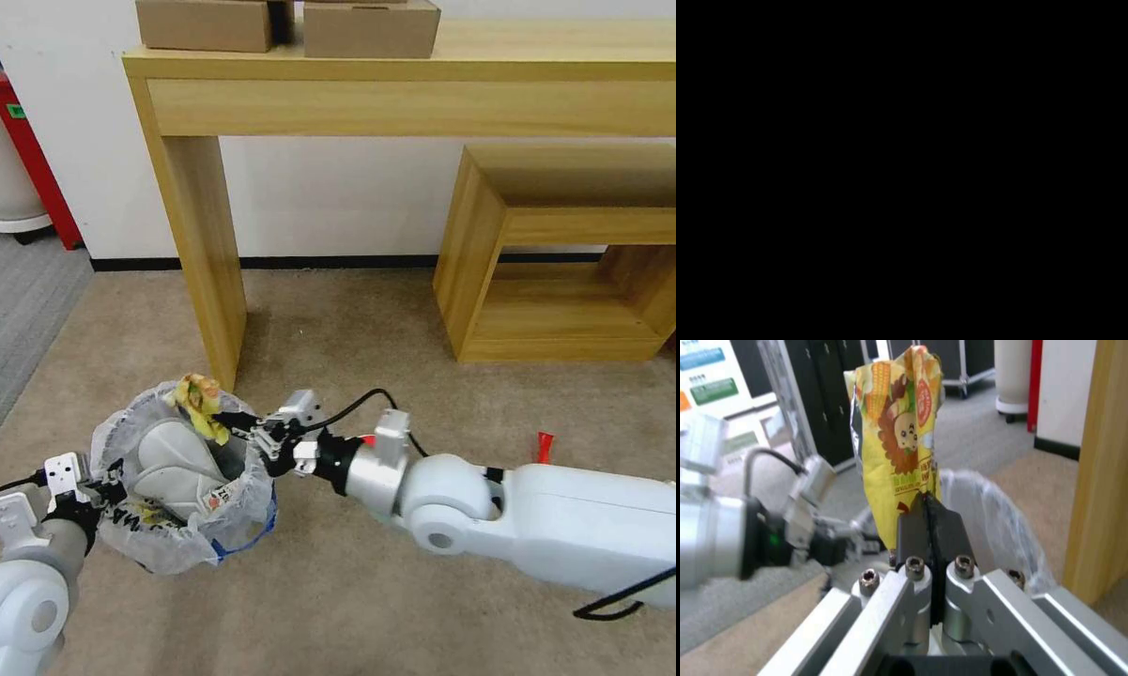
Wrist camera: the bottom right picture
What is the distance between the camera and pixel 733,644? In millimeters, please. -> 708 millimeters.
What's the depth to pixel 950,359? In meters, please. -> 2.077 meters.
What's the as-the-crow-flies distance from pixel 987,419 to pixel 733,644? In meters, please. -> 1.579 meters.
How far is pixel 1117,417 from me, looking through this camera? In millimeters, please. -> 331 millimeters.
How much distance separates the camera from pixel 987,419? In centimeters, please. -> 151.1 centimeters.
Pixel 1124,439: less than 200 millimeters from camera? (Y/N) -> N.
